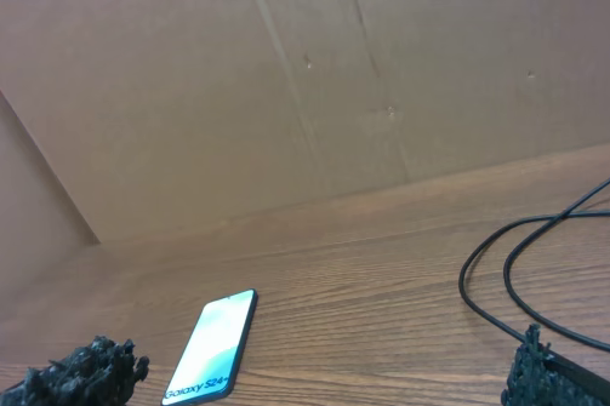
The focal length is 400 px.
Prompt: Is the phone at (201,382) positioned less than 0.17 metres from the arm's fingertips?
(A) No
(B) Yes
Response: A

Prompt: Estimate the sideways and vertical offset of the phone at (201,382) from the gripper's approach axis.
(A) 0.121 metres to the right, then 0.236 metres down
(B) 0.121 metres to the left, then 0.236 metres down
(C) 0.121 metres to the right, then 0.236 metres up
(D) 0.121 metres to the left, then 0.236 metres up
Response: B

